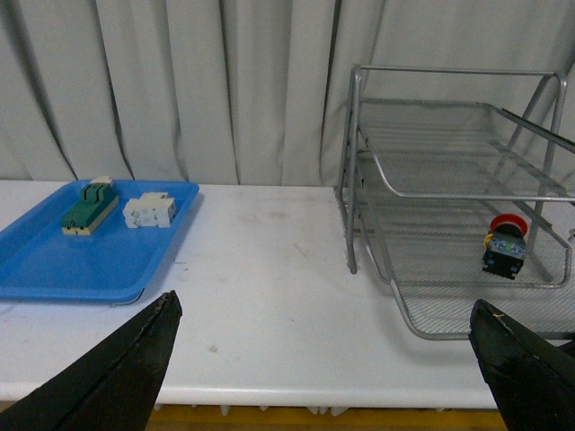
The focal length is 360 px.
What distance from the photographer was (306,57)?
1.935ft

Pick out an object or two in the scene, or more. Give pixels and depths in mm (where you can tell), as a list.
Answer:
- white terminal block (150,211): 606 mm
- red-capped button (505,243): 377 mm
- rack (449,71)
- blue plastic tray (100,256): 543 mm

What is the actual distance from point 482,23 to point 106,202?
27.98 inches

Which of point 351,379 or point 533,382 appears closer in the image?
point 533,382

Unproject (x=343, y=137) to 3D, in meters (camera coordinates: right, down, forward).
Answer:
(0.104, -0.154, 0.666)

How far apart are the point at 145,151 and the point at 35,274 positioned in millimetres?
294

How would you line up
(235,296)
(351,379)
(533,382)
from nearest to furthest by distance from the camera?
(533,382) → (351,379) → (235,296)

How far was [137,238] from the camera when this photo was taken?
1.925 ft

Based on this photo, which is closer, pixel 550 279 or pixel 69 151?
pixel 550 279

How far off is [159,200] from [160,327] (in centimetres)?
57.6

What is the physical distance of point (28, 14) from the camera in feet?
1.865

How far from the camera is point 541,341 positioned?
80mm

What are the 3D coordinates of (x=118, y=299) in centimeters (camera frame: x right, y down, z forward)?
(-20.9, 9.7, 44.0)

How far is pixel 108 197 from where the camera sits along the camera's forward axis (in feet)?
2.188

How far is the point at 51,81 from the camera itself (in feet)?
2.046

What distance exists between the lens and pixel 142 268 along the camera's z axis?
1.711ft

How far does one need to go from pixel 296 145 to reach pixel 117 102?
13.12 inches

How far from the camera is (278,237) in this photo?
59.5 cm
